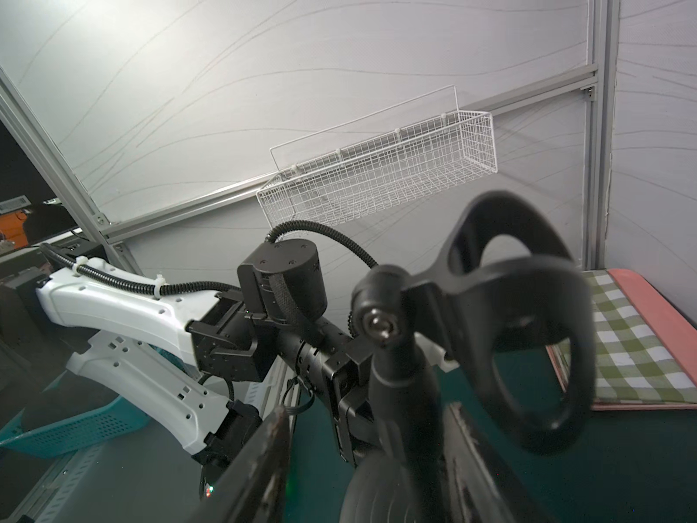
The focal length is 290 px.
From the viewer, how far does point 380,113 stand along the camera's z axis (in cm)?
55.1

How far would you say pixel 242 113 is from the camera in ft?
1.800

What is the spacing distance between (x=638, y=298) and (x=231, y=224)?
82.6 centimetres

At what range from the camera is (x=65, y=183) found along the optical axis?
0.572 m

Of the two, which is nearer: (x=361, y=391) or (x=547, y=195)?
(x=361, y=391)

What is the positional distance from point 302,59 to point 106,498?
844 mm

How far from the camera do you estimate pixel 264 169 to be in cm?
59.1

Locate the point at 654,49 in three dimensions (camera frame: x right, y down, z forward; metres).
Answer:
(0.469, -0.303, 0.423)

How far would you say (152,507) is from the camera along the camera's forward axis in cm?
53.6

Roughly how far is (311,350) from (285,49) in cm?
48.8

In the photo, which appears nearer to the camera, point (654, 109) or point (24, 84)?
point (654, 109)

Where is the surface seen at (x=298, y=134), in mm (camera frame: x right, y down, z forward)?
(-96, -229, 566)

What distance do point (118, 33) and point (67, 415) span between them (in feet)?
2.575

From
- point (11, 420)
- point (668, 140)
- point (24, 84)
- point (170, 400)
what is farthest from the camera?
point (11, 420)

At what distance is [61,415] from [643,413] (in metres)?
1.163

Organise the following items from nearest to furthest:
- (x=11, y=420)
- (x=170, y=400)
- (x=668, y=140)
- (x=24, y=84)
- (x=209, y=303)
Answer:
1. (x=209, y=303)
2. (x=170, y=400)
3. (x=668, y=140)
4. (x=24, y=84)
5. (x=11, y=420)

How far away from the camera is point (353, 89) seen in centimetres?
53.4

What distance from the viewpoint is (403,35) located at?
0.499 meters

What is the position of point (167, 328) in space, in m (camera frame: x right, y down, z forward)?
(-0.178, 0.061, 0.297)

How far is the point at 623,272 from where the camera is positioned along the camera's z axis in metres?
0.604

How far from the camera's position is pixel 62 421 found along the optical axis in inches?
25.71

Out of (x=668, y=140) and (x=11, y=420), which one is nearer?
(x=668, y=140)

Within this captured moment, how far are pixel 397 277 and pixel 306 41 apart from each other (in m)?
0.555

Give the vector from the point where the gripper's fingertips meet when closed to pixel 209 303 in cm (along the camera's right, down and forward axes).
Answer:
(-15.1, -0.8, 22.1)

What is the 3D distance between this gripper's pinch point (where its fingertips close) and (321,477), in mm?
483

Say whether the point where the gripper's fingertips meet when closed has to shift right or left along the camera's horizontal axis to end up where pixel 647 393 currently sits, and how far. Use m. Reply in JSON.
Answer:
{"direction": "right", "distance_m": 0.430}

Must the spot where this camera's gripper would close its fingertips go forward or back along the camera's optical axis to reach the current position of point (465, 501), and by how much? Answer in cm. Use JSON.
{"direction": "back", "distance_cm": 2.6}
